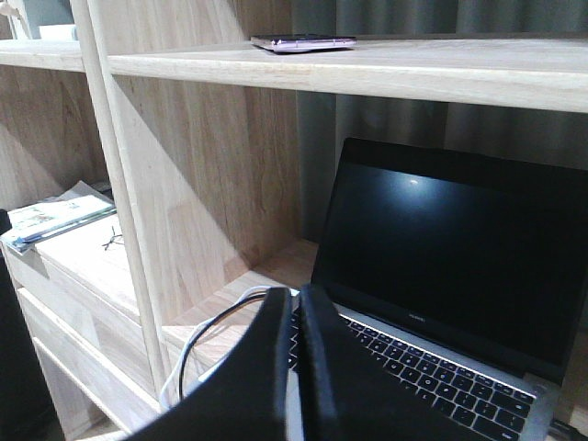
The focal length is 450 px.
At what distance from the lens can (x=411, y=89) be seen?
0.264m

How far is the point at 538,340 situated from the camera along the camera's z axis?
470 mm

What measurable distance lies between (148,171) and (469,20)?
1.397 feet

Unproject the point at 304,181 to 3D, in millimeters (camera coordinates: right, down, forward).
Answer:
(14, -43, 773)

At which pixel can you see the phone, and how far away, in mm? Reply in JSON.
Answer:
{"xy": [304, 42], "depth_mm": 364}

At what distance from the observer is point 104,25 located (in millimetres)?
449

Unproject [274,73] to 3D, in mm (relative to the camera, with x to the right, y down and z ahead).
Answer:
(-16, -94, 322)

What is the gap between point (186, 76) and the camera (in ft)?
1.296

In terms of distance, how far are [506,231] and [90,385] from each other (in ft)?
2.593

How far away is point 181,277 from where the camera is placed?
59.2 centimetres

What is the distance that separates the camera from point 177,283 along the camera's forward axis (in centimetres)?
58.9

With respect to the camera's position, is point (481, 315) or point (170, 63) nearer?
point (170, 63)

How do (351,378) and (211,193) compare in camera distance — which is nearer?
(351,378)

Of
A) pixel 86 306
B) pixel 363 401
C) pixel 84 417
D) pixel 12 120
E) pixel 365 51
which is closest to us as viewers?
pixel 363 401

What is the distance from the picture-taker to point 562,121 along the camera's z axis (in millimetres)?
548

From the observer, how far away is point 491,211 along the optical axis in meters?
0.506

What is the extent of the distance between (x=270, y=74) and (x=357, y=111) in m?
0.406

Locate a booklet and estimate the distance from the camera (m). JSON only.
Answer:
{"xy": [55, 215], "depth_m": 0.926}

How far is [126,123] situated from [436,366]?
16.56 inches
